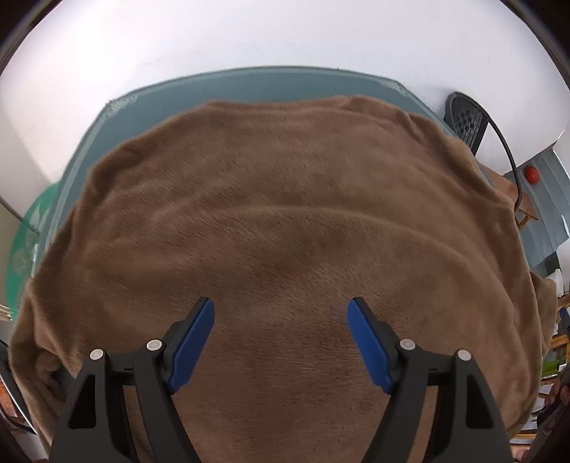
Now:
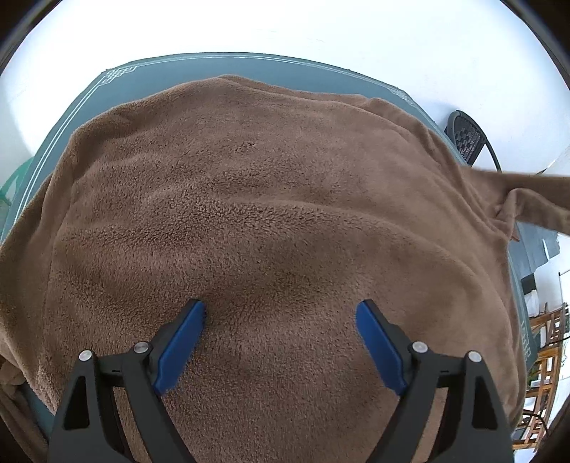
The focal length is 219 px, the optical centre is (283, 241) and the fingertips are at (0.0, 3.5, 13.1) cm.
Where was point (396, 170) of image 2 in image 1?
[374, 163]
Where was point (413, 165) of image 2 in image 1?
[393, 155]
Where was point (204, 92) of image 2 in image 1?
[193, 120]
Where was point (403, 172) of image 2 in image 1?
[381, 164]
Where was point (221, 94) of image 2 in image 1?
[207, 120]
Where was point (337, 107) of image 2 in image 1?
[314, 112]
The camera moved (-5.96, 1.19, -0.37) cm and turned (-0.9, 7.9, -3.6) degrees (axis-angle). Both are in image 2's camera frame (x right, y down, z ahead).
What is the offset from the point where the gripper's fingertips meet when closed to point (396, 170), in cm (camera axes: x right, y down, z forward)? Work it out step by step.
Match in image 1: (374, 163)
Lens distortion: too large to triangulate
Estimated depth: about 20.3 cm
Right of the camera: about 12.1 cm
Down from the camera: about -7.6 cm
Offset = (right, down, depth) - fingertips = (12.1, -7.6, 20.3) - (0.0, 3.5, 13.1) = (12.1, -11.1, 7.2) cm
Would closing now pinch that exact spot? no
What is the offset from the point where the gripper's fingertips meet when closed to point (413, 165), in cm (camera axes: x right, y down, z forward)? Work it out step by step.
Match in image 1: (393, 155)
Lens distortion: too large to triangulate
Estimated depth: about 21.7 cm
Right of the camera: about 15.6 cm
Down from the camera: about -9.1 cm
Offset = (right, down, depth) - fingertips = (15.6, -9.1, 21.7) - (0.0, 3.5, 13.1) = (15.6, -12.6, 8.6) cm
Would closing now pinch that exact spot? no
